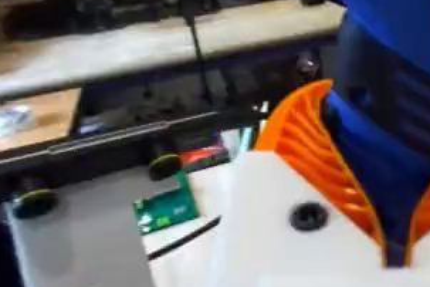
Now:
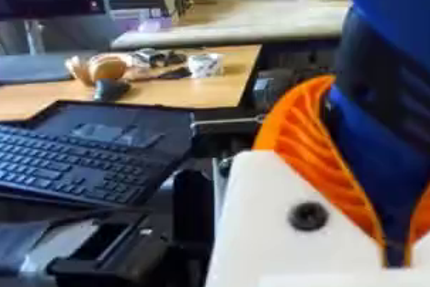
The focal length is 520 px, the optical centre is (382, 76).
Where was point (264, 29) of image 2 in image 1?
[84, 69]
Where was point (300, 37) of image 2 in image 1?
[125, 72]
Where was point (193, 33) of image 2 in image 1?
out of view
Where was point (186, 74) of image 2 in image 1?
out of view
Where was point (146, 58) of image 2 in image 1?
out of view
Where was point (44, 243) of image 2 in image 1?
out of view
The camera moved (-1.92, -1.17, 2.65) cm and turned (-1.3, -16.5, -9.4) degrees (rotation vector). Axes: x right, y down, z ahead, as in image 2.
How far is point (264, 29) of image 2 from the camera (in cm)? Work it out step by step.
Same point in image 1: (84, 69)
Lens distortion: small
With the camera's turn undone = (84, 69) rotated by (1.3, 16.5, 9.4) degrees = (263, 27)
Parallax in y = 27 - 29 = -2 px, too small to triangulate
Depth by eye: about 215.0 cm
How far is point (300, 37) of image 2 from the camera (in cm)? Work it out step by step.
Same point in image 1: (125, 72)
Lens distortion: small
With the camera's turn undone = (125, 72) rotated by (1.3, 16.5, 9.4) degrees = (296, 34)
Parallax in x = 296 - 300 = -4 px, too small to triangulate
Depth by eye: about 212.8 cm
